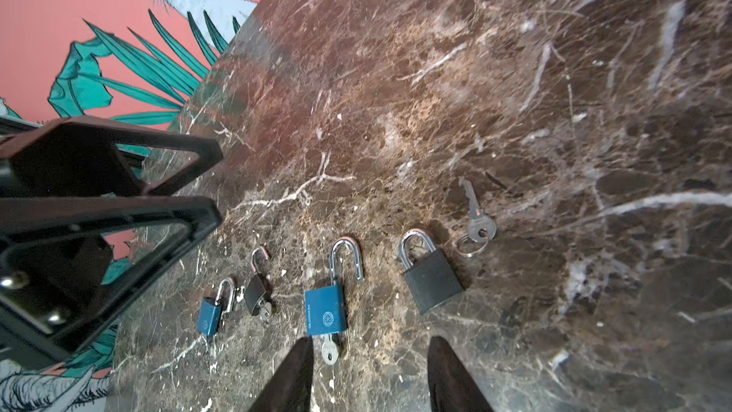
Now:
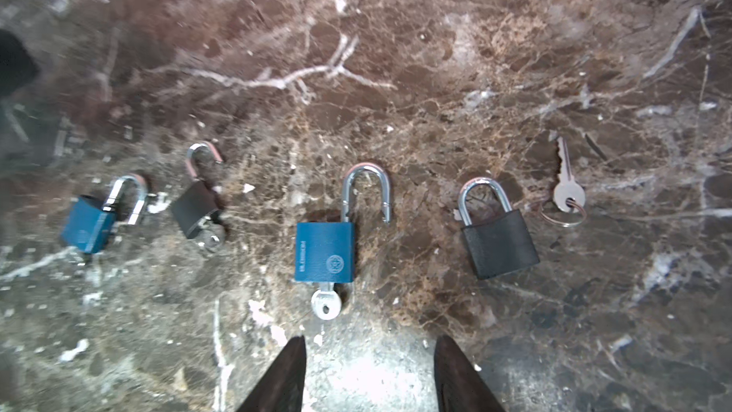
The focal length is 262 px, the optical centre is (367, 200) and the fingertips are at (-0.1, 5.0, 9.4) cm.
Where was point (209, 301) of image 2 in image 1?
[268, 360]
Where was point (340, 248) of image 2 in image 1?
[330, 306]
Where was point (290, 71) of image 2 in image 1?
[298, 186]
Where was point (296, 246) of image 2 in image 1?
[306, 309]
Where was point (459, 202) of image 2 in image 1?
[401, 253]
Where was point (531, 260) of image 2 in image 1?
[454, 291]
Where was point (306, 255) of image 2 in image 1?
[311, 315]
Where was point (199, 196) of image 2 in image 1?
[256, 284]
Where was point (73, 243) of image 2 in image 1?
[202, 330]
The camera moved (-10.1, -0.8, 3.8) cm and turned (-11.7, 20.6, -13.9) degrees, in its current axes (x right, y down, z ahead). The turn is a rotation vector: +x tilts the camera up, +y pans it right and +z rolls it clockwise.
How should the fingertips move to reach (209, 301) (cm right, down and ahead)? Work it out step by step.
In image 1: (268, 360)
Lens distortion: small
Corrected for the turn = (268, 360) rotated by (11.7, -20.6, 13.9) degrees = (117, 280)
Parallax in x = 117 - 209 = -92 px
Pixels from centre = 117 - 367 = -250 px
Depth = (focal length · move right - pixels from centre · move ahead) / parallax = (262 · (-10.1) - (-250) · 3.8) / (-92) = (-2646.2 - (-950)) / (-92) = -1696.2 / (-92) = 18.4 cm
Right of the camera ≈ -11.1 cm
Down from the camera ≈ 6.6 cm
From the fingertips = (right, down, depth) - fingertips = (-11.1, 6.6, 18.4) - (-0.1, 5.0, 9.4) = (-11.0, 1.6, 9.0) cm
If I closed now, would that point be between the fingertips? no
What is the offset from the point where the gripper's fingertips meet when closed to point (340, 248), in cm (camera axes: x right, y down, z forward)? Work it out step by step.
In image 1: (330, 306)
Lens distortion: small
Corrected for the turn = (330, 306) rotated by (11.7, -20.6, 13.9) degrees = (209, 233)
Parallax in x = 209 - 340 = -131 px
Pixels from centre = 209 - 367 = -158 px
Depth = (focal length · move right - pixels from centre · move ahead) / parallax = (262 · (-10.1) - (-158) · 3.8) / (-131) = (-2646.2 - (-600.4)) / (-131) = -2045.8 / (-131) = 15.6 cm
Right of the camera ≈ -1.6 cm
Down from the camera ≈ 2.7 cm
From the fingertips = (right, down, depth) - fingertips = (-1.6, 2.7, 15.6) - (-0.1, 5.0, 9.4) = (-1.5, -2.3, 6.2) cm
If I closed now, would that point be between the fingertips? no
